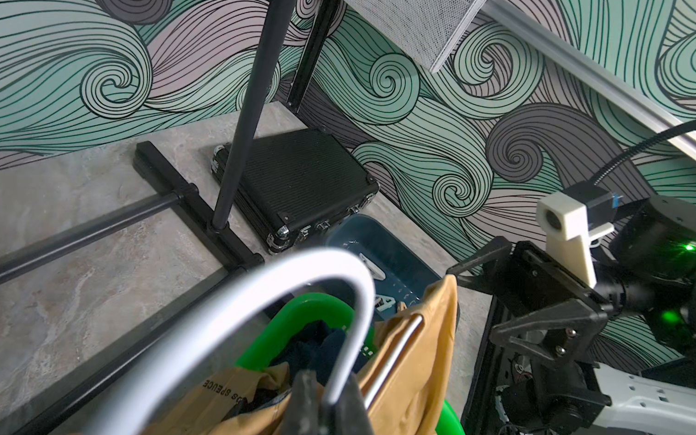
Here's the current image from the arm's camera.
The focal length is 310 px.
The spot at pixel (601,204) sits 28 centimeters from the camera.
The spot at pixel (508,398) sits 53 centimeters from the camera.
The spot at pixel (668,147) sits 57 centimeters from the camera.
The spot at pixel (550,170) sits 67 centimeters from the camera.
The spot at pixel (644,275) sits 32 centimeters from the camera.
